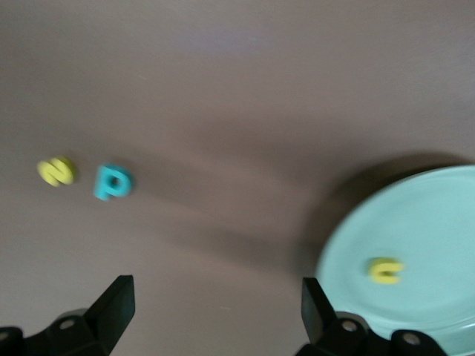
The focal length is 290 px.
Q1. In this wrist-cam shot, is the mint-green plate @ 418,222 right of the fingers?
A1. Yes

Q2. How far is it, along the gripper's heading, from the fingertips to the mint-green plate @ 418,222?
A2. Around 7.4 cm

